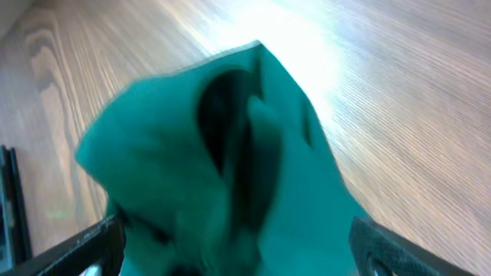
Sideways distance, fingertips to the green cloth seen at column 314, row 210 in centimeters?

right by 5.8 centimetres

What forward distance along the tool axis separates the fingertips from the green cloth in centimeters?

8.7 centimetres

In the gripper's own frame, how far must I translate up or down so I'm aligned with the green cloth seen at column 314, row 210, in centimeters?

down by 6.7 centimetres

